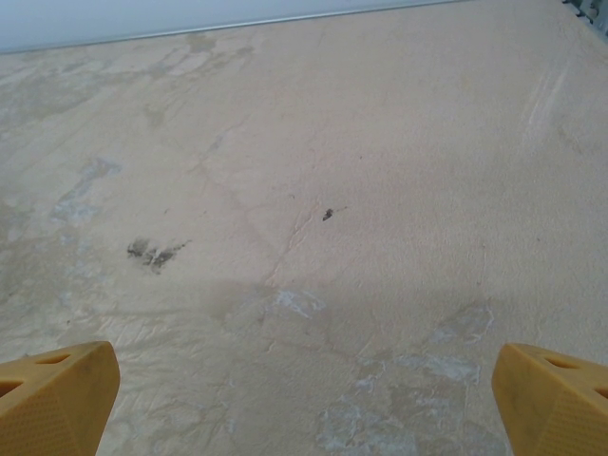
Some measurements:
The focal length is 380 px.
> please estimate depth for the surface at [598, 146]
0.219 metres
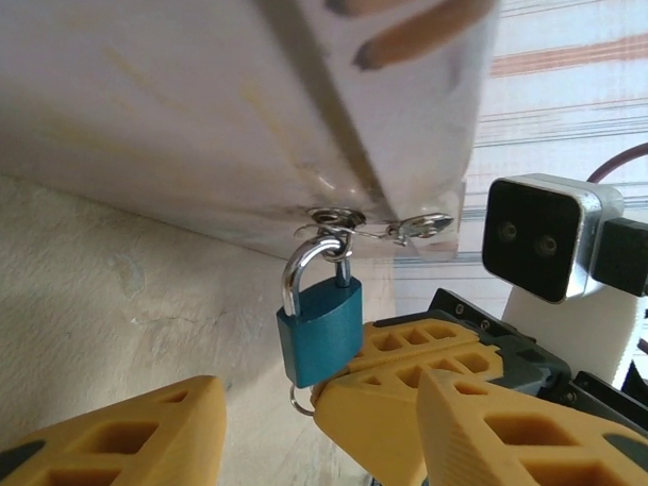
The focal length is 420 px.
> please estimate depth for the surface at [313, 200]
0.083 metres
